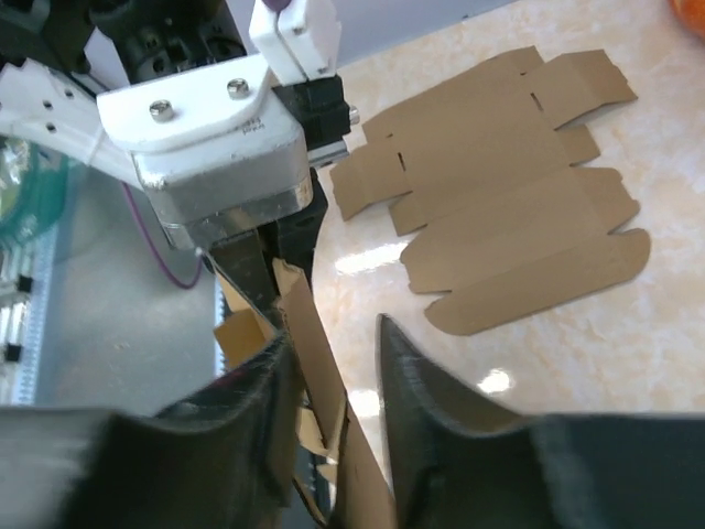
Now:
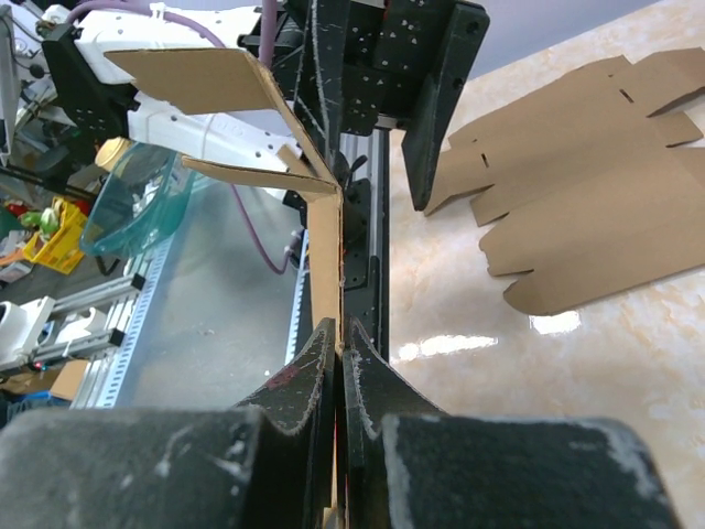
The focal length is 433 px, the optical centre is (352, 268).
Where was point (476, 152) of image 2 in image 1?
[392, 150]
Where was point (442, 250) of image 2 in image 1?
[363, 261]
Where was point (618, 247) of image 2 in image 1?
[526, 270]
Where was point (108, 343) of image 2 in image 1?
[4, 359]
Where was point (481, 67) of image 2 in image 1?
[393, 38]
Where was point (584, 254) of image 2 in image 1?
[496, 275]
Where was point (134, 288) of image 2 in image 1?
[21, 291]
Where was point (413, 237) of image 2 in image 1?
[334, 243]
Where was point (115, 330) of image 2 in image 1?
[8, 343]
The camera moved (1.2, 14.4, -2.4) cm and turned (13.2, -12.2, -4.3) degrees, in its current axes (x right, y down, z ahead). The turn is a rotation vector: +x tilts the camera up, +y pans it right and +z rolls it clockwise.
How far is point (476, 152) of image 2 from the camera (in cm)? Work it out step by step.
In image 1: (392, 150)
Lens distortion: small
Without the rotation = (392, 150) rotated by (-13.2, 12.2, 4.3) degrees = (491, 257)
Shift in y = 257 - 152 = 105 px
Pixels from centre = 257 - 268 = -11 px
Depth = (focal length · move down - pixels from centre · move ahead) / shift = (433 · 14.4 - (-11) · (-2.4)) / 105 = (6235.2 - 26.4) / 105 = 6208.8 / 105 = 59.1 cm
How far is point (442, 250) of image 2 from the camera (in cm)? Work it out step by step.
In image 1: (363, 261)
Lens distortion: small
Without the rotation = (363, 261) rotated by (-13.2, 12.2, 4.3) degrees = (456, 368)
Shift in y = 368 - 250 = 118 px
Pixels from centre = 368 - 268 = 100 px
Depth = (focal length · move down - pixels from centre · move ahead) / shift = (433 · 14.4 - 100 · (-2.4)) / 118 = (6235.2 - (-240)) / 118 = 6475.2 / 118 = 54.9 cm
